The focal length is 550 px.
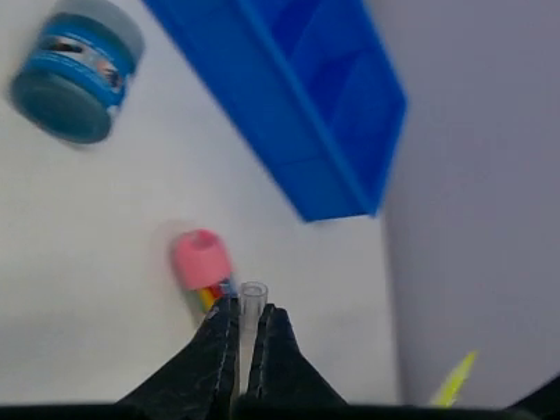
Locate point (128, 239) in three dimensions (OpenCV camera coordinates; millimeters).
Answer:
(-114, 22, 408)

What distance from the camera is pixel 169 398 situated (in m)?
0.079

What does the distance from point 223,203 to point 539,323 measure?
456 mm

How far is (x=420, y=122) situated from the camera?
0.789 m

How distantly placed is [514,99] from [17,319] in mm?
640

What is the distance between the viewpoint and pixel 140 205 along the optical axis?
1.386 ft

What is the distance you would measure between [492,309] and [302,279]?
0.301 m

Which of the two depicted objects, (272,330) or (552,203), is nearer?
(272,330)

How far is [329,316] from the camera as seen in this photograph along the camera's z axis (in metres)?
0.625

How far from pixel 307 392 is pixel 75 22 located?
0.316 m

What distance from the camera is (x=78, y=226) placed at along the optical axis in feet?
1.230

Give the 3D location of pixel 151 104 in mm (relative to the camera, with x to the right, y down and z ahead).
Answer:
(-104, -84, 448)

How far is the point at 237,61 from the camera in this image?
47.0 cm

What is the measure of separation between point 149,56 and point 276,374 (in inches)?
16.04

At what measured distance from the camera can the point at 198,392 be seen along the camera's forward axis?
8.2 centimetres

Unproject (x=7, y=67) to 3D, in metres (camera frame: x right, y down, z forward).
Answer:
(-0.173, -0.090, 0.350)

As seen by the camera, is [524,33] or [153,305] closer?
[153,305]

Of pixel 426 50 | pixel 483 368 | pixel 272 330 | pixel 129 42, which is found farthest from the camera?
pixel 426 50

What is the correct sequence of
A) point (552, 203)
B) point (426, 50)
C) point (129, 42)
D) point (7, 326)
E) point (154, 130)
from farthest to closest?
point (426, 50) > point (552, 203) > point (154, 130) > point (129, 42) > point (7, 326)

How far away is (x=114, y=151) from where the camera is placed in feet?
1.343

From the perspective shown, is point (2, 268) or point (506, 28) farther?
point (506, 28)

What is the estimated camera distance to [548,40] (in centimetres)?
69.4

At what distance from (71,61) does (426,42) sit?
58.7cm
